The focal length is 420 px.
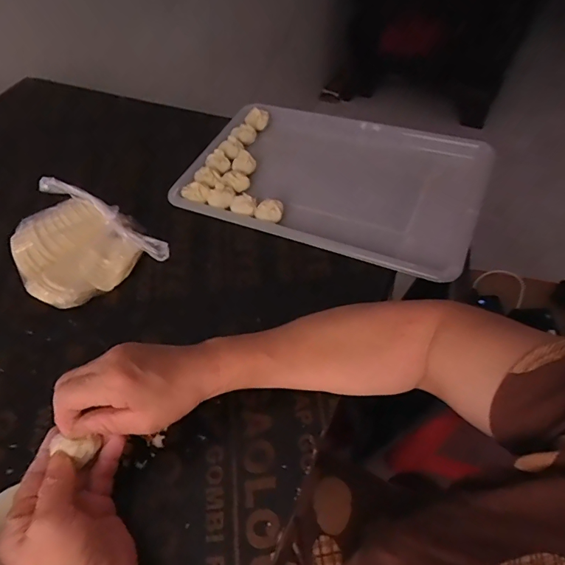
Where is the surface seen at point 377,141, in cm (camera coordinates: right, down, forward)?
(12.9, -19.1, 56.5)

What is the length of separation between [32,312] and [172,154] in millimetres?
284

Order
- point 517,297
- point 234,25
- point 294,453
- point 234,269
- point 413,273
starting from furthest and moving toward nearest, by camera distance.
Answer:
point 234,25
point 517,297
point 234,269
point 413,273
point 294,453

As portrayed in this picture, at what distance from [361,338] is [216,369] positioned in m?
0.13

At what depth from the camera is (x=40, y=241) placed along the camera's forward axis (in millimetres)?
464

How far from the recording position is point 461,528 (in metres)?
0.25

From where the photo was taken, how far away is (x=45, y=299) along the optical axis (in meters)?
0.44

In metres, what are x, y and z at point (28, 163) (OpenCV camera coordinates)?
(-0.382, -0.179, 0.626)

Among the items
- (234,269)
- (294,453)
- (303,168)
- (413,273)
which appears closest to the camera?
(294,453)

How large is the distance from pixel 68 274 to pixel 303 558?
1.551ft

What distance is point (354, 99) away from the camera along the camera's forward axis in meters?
1.70

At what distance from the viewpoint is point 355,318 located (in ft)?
1.22

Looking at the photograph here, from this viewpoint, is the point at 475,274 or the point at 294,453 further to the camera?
the point at 475,274

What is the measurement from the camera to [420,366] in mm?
357

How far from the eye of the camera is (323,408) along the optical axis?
379 millimetres

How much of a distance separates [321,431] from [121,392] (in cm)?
17.3

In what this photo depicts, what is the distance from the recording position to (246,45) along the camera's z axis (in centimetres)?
165.2

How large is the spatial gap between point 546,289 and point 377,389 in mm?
590

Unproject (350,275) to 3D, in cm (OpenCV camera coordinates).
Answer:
(7.4, -0.8, 45.4)

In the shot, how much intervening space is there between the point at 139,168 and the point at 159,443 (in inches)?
15.07

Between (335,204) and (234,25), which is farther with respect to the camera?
(234,25)

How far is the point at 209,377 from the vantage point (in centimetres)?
34.0

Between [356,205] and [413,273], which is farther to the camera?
[356,205]
